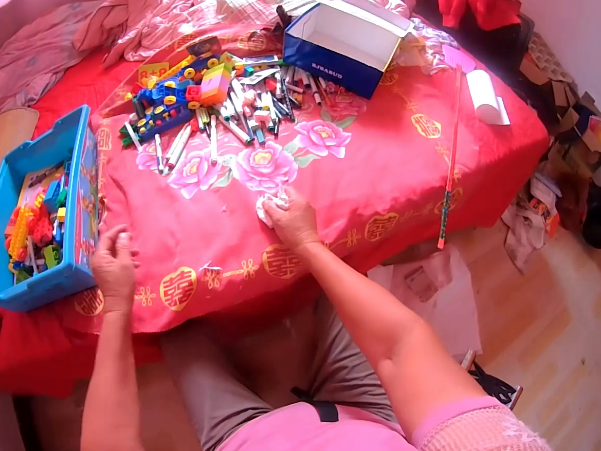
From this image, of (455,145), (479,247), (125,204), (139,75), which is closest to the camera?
(125,204)

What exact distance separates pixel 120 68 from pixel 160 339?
35.31 inches

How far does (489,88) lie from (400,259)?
620 mm

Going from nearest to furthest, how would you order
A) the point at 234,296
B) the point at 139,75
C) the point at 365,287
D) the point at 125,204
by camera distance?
the point at 365,287 → the point at 234,296 → the point at 125,204 → the point at 139,75

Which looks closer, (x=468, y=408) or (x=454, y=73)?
(x=468, y=408)

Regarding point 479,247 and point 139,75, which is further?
point 479,247

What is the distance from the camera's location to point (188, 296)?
442 mm

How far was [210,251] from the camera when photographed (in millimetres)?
476

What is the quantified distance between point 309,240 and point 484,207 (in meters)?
0.590

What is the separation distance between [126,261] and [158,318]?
0.144 metres

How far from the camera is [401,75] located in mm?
683

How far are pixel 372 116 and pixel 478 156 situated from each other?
0.841ft

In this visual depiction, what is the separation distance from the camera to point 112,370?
270 mm

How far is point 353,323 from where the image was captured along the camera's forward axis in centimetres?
34.4

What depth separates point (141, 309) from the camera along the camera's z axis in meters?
0.440

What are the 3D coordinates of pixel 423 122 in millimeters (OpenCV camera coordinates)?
(277, -232, 601)

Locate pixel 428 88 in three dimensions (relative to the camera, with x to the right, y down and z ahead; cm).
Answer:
(33.4, -35.5, 66.4)

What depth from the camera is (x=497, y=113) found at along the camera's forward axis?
0.592 meters

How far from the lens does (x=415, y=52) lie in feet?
2.352

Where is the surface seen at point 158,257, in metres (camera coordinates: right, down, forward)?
(-0.247, 0.054, 0.475)

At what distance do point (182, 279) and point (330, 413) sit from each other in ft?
1.030

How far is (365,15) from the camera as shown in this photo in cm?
65.6

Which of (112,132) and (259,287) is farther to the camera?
(112,132)
